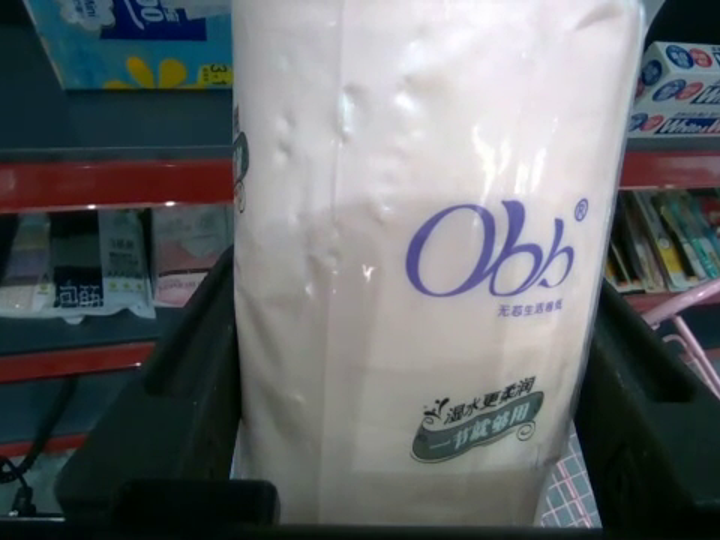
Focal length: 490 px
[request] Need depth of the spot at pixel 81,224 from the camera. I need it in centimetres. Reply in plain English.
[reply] In this image, the depth of the spot at pixel 81,224 is roughly 70.5cm.
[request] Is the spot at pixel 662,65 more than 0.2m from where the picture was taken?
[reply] yes
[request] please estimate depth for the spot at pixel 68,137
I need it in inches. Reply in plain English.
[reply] In this image, the depth of the spot at pixel 68,137 is roughly 14.3in.
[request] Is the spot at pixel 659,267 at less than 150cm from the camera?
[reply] yes
